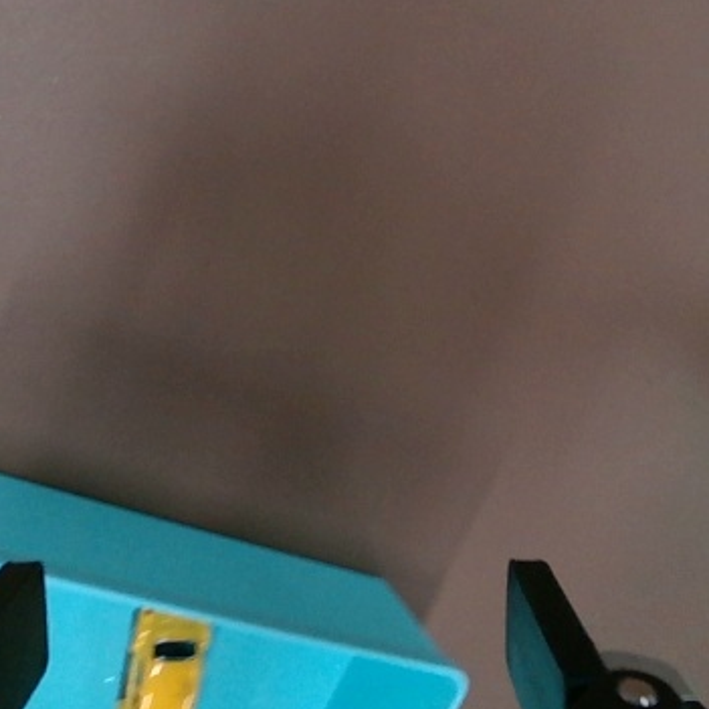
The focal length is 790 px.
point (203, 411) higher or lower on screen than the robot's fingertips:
Higher.
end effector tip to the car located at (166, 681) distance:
14 inches.
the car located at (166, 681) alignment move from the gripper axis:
3 inches to the left / 8 inches down.
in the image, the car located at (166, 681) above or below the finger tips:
Below.
